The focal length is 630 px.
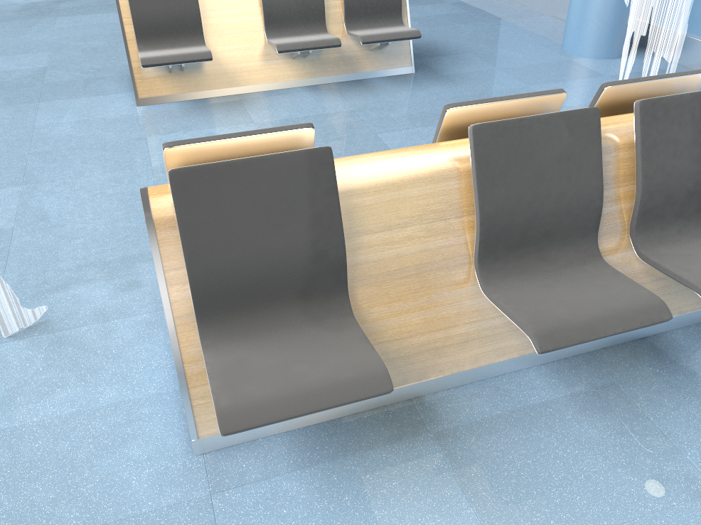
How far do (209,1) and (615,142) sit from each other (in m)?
3.53

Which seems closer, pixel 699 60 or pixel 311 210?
pixel 311 210

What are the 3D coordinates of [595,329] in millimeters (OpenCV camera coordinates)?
(760, 207, 1963)

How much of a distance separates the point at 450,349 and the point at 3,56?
220 inches

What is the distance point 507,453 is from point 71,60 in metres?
5.41

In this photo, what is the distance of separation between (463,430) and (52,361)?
158 centimetres

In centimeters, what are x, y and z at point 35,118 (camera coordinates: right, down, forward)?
(-229, -104, 456)

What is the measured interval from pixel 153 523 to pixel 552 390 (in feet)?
4.65

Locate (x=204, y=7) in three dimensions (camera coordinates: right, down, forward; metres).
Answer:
(-1.10, -1.92, 4.74)

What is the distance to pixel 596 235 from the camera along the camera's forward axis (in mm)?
2306

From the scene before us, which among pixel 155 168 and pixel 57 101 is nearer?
pixel 155 168

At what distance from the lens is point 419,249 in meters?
2.15

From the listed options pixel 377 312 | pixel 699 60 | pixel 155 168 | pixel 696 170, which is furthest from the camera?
pixel 699 60

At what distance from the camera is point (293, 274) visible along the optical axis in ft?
6.45

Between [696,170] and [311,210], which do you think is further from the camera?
[696,170]

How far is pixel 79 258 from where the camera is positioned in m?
3.04

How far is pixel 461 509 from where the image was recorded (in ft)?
6.20

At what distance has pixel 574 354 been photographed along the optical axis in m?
2.44

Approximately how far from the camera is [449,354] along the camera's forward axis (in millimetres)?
2272

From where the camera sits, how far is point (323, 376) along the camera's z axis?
1.78 metres

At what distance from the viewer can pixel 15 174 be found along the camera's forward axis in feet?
12.5

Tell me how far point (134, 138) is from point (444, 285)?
285cm

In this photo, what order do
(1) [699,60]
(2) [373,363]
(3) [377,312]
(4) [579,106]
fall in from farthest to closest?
(1) [699,60] > (4) [579,106] > (3) [377,312] > (2) [373,363]
